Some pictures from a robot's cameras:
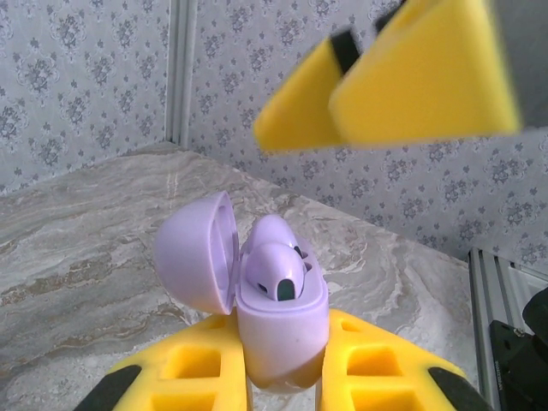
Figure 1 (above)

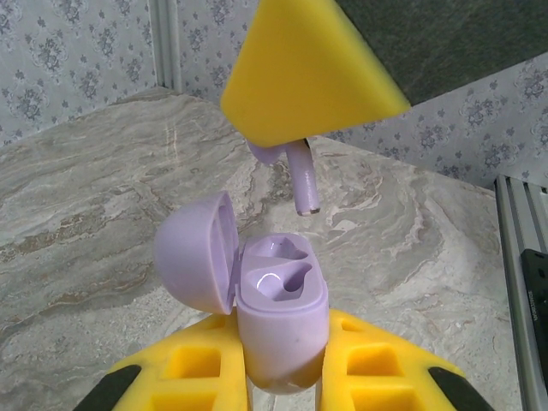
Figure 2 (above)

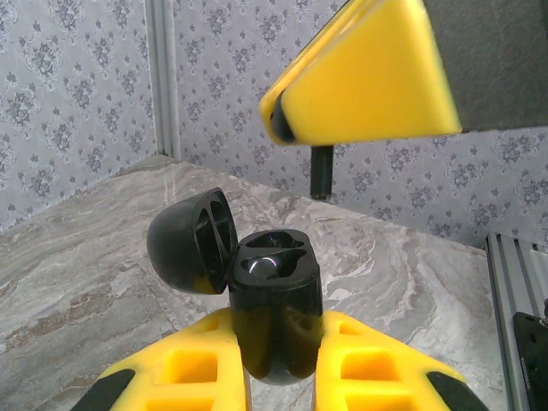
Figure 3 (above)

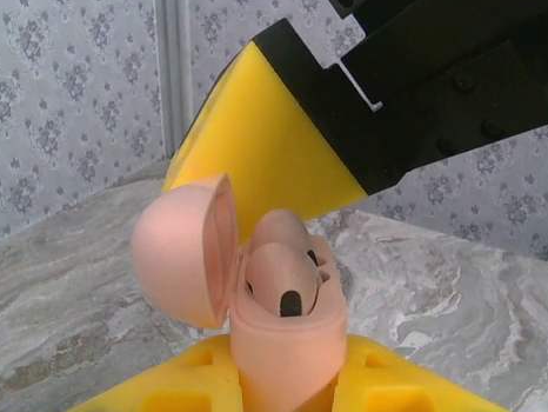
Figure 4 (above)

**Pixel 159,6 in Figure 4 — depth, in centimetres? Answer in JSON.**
{"answer_cm": 75.6}

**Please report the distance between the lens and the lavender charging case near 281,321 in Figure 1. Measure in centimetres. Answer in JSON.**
{"answer_cm": 6.4}

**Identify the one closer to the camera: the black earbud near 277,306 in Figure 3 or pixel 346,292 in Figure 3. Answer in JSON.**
{"answer": "black earbud near 277,306 in Figure 3"}

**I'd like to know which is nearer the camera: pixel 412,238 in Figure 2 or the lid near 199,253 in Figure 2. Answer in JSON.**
{"answer": "lid near 199,253 in Figure 2"}

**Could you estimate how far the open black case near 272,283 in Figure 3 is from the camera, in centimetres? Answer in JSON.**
{"answer_cm": 6.9}

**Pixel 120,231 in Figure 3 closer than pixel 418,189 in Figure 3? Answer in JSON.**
{"answer": true}

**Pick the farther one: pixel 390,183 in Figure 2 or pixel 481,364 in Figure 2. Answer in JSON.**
{"answer": "pixel 390,183 in Figure 2"}

